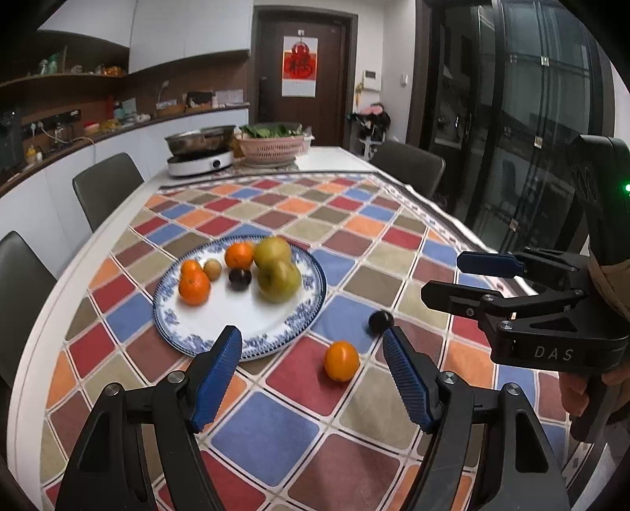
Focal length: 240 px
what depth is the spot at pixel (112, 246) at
The depth is 36.4 cm.
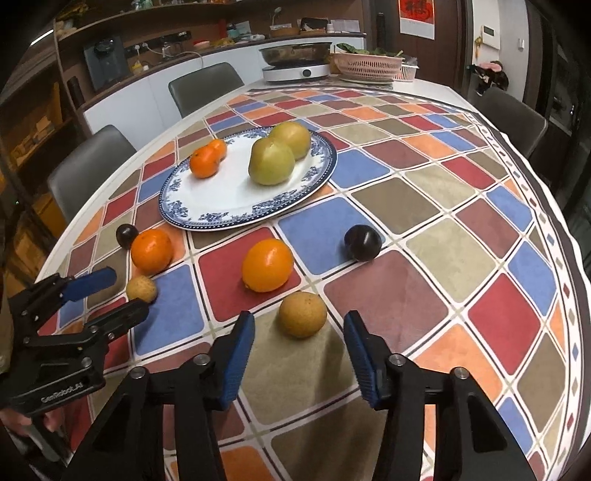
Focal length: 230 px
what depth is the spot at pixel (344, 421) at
The depth is 10.0 cm.
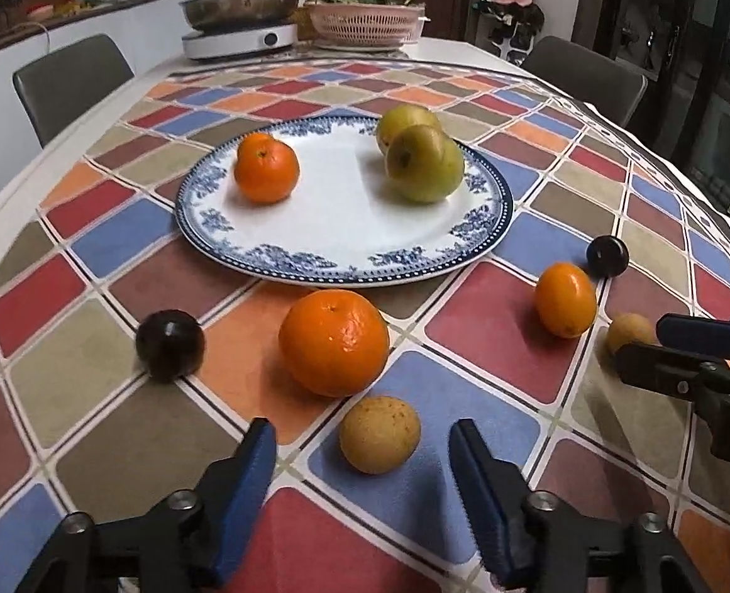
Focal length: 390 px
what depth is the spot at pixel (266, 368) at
The depth is 15.2 cm.
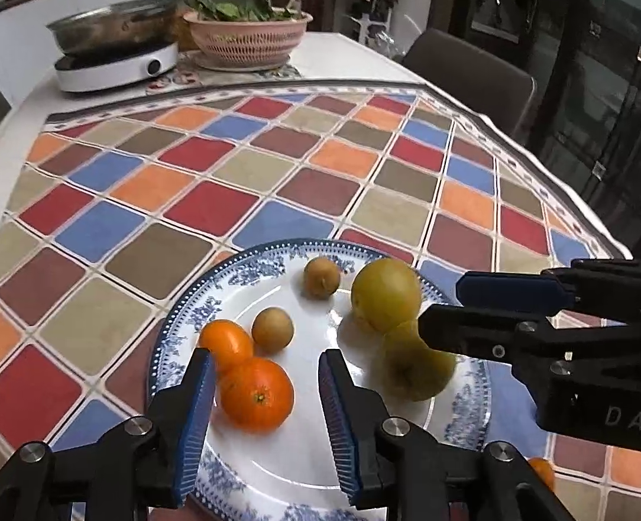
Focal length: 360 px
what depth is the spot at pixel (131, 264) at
The depth is 26.2 cm.
